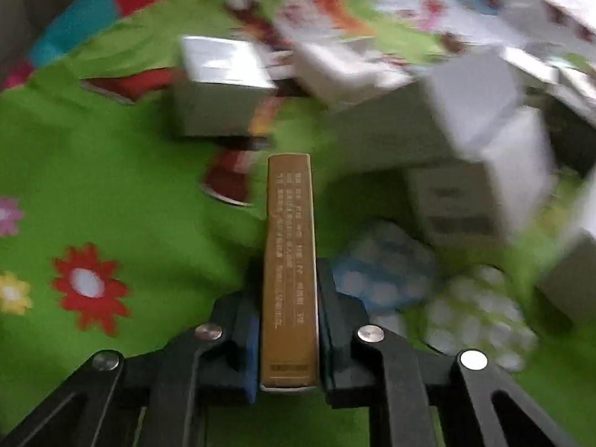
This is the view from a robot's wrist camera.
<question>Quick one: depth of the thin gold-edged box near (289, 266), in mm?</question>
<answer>Somewhere near 97 mm.</answer>
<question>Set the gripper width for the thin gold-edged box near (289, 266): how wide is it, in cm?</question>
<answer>Probably around 1.5 cm.</answer>
